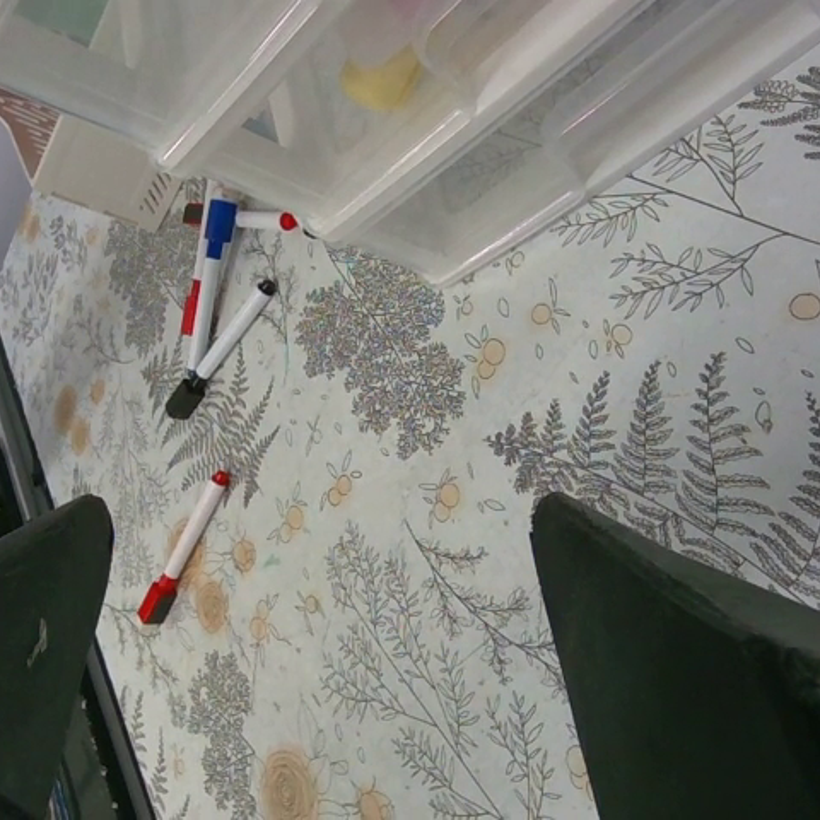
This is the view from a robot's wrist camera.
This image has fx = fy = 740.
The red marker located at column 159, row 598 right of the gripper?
no

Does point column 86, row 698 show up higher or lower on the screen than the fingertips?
lower

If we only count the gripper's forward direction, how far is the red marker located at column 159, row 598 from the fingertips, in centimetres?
11.2

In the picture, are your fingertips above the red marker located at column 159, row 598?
yes

